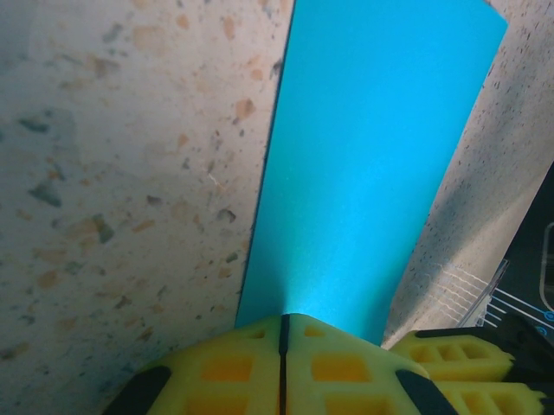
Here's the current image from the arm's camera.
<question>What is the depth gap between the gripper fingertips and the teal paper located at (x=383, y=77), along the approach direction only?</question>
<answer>0.7 inches along the approach axis.</answer>
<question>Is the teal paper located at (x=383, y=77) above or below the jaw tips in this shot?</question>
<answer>In the shot, the teal paper located at (x=383, y=77) is above the jaw tips.</answer>
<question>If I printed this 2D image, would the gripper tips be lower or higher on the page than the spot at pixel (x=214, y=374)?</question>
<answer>The gripper tips are higher in the 2D image.</answer>
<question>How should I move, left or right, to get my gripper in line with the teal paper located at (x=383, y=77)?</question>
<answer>Easy: right.</answer>
